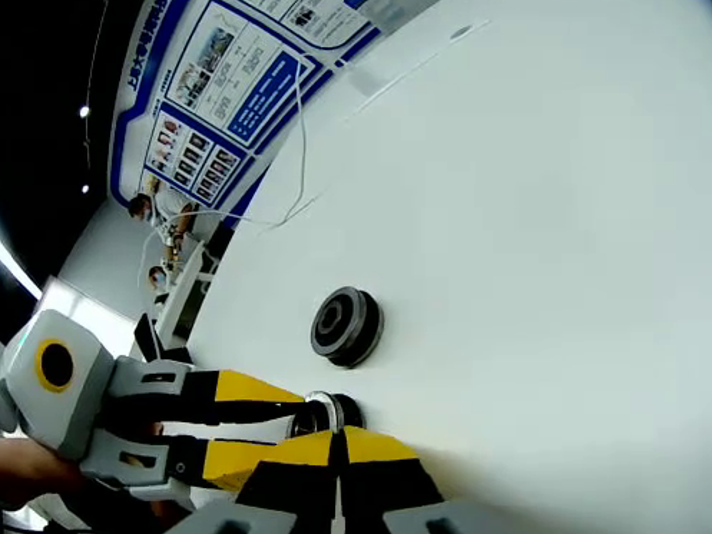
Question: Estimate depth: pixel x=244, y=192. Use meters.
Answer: 3.162 meters

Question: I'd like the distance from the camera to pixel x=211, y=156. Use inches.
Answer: 108.4 inches

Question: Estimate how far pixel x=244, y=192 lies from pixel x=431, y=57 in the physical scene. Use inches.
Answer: 124.9 inches

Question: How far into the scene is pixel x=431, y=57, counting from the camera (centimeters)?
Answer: 34.7 centimeters

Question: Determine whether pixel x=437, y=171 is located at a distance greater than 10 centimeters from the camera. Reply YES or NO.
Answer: YES

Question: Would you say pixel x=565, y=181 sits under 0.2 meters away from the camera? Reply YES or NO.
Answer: YES

